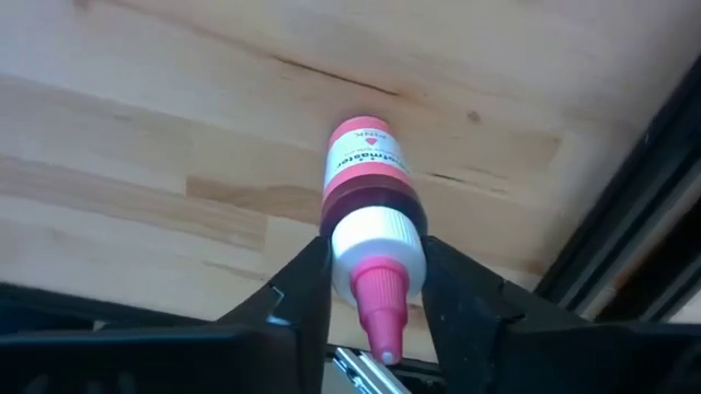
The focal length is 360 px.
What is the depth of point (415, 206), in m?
0.11
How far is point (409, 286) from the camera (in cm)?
9.4
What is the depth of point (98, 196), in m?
0.20
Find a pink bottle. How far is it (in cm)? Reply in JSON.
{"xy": [374, 217], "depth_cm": 9.9}
